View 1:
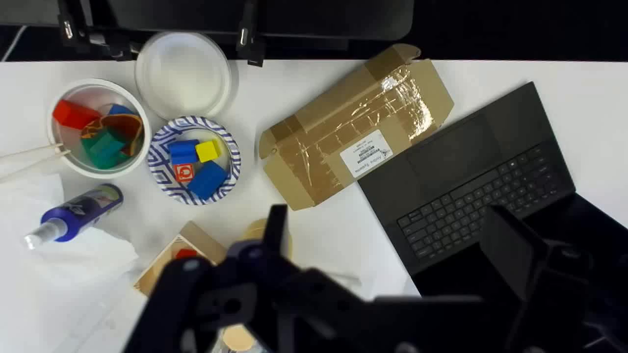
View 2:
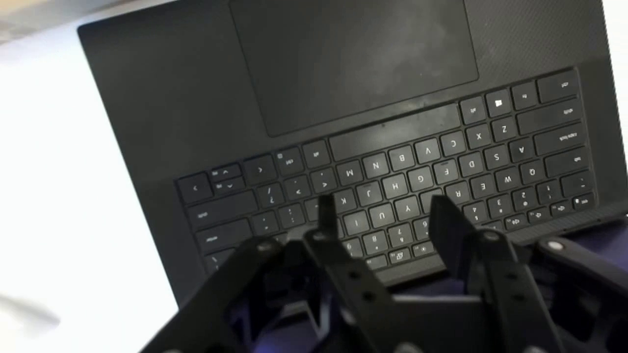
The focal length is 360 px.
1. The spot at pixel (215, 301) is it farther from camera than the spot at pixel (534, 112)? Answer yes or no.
No
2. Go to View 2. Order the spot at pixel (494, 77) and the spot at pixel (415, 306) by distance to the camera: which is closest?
The spot at pixel (415, 306)
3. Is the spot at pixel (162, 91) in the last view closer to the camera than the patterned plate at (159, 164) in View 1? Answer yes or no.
Yes
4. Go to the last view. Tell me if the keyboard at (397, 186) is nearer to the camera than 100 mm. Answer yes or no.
No
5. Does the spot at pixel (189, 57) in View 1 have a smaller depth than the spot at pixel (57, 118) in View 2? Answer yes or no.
No
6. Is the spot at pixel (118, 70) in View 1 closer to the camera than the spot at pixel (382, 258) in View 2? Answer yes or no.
No
